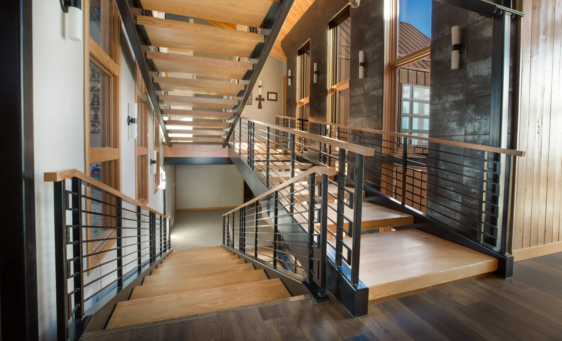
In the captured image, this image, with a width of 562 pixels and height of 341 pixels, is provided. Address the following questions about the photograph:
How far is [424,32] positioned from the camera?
153 inches

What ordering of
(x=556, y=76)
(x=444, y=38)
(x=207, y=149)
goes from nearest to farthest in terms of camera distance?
(x=556, y=76) < (x=444, y=38) < (x=207, y=149)

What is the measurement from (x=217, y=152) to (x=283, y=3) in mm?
4392

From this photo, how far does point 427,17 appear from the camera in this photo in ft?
12.6

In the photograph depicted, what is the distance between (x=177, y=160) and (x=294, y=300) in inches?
206

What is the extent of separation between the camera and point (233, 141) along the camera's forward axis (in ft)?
18.9

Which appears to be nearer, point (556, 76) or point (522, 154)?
point (522, 154)

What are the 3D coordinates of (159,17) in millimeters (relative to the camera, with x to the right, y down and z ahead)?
(-2379, -3011, 5484)

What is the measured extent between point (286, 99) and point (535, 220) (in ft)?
24.7

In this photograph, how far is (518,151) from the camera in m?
2.16

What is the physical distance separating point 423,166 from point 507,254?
232 centimetres

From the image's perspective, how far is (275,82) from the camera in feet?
34.7

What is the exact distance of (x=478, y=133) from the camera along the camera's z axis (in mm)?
2811

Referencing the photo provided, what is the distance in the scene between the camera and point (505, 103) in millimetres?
2436

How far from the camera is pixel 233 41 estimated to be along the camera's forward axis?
300 centimetres

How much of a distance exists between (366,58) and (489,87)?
255 centimetres

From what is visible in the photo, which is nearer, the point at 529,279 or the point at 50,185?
the point at 50,185

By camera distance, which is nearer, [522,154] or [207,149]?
[522,154]

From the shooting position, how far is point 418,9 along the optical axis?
13.5 ft

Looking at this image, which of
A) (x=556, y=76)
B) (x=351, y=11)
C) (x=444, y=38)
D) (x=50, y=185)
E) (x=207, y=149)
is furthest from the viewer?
(x=207, y=149)

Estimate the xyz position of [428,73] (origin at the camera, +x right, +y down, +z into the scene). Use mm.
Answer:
(3045, -2011, 5758)

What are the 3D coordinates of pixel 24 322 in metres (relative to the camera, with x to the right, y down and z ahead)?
(-1.16, 0.69, 1.26)

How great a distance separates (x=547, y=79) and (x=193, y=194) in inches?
409
